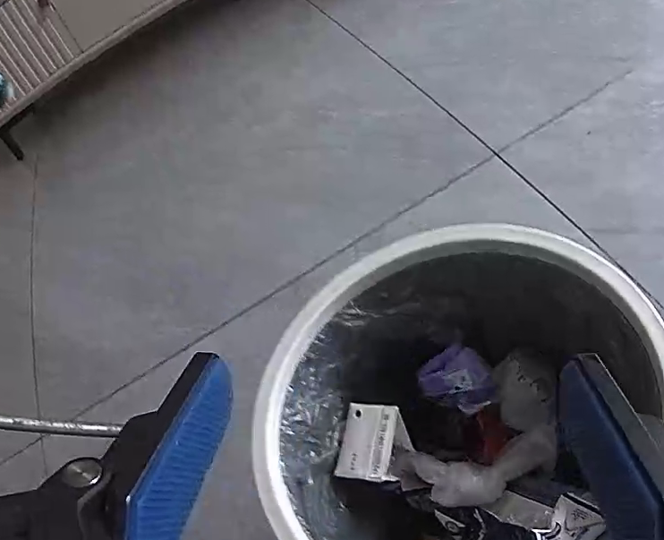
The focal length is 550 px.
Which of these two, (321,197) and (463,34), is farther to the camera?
(463,34)

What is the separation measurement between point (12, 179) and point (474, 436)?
1345mm

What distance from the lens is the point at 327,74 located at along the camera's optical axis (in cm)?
100.8

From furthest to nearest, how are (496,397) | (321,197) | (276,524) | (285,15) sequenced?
(285,15) → (321,197) → (496,397) → (276,524)

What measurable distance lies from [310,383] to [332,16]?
39.39 inches

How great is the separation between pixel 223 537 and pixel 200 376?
1.801ft

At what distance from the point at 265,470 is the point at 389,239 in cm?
46.3

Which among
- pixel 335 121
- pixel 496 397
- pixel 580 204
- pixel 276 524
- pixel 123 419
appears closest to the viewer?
pixel 276 524

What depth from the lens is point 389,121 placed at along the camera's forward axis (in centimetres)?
86.7

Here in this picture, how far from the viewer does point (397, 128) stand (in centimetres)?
84.8

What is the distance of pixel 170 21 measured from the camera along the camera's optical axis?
57.60 inches

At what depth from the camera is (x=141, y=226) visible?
93.7 cm

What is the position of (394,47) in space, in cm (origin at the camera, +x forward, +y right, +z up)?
(98.5, 11.3, 42.3)

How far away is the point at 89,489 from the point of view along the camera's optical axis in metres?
0.081

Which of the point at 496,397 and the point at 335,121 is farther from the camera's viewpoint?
the point at 335,121

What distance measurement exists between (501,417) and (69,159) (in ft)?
3.797

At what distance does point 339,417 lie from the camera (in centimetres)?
37.6

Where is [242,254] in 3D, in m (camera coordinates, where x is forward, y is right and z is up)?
(0.811, -0.133, 0.021)

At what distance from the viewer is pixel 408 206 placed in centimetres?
75.1

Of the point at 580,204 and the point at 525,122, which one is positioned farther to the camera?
the point at 525,122

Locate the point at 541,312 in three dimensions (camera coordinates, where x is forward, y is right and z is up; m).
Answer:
(0.376, 0.149, -0.033)

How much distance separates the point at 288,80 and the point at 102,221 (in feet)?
1.497

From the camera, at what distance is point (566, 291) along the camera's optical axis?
34.1 cm
